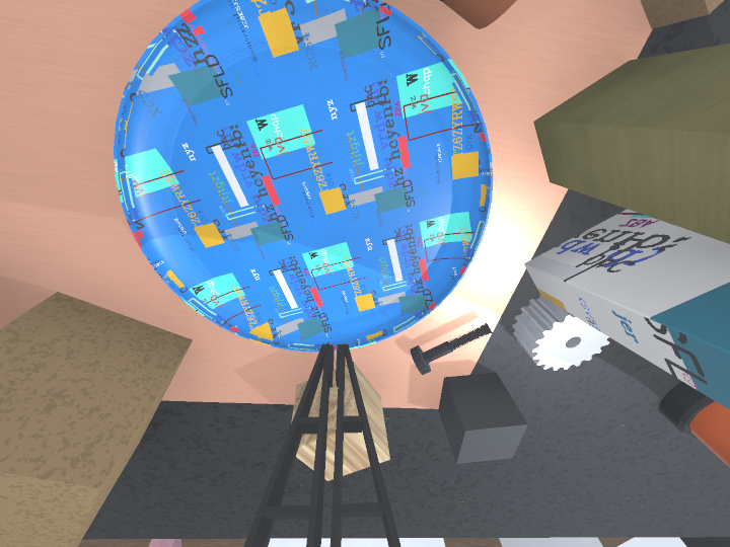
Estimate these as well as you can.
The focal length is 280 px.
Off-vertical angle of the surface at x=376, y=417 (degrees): 0
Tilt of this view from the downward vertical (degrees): 31
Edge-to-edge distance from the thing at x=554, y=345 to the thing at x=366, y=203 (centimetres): 6.5
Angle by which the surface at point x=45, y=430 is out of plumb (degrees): 0
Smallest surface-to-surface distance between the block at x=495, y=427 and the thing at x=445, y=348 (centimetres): 3.1
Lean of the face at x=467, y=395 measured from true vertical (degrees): 0
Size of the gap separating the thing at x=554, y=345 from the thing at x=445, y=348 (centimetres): 2.2
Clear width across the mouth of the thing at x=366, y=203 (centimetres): 16.7
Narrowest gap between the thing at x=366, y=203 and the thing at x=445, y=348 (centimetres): 2.7
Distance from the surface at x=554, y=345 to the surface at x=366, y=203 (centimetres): 15.1
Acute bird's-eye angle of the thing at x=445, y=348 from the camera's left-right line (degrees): 31
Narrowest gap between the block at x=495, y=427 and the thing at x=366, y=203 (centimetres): 7.7
